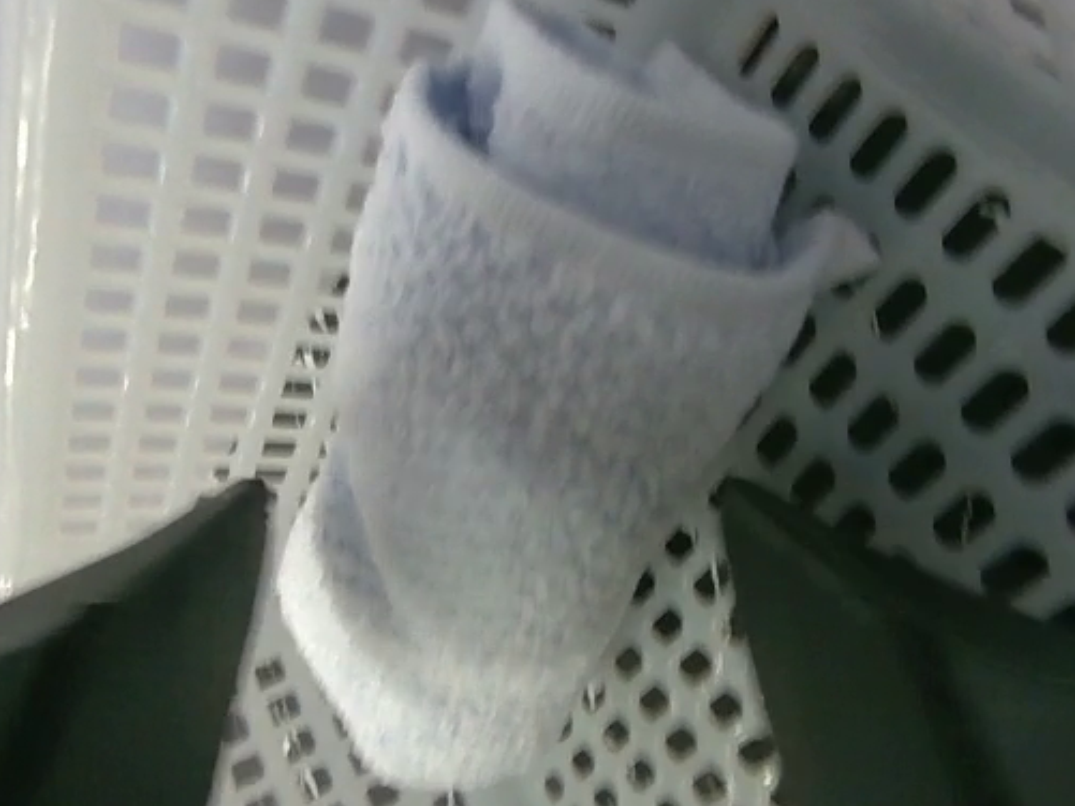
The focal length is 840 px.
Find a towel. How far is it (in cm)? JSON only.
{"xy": [578, 296], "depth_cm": 11.0}
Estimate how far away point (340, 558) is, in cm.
14.5
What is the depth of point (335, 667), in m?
0.15
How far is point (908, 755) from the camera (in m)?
0.08
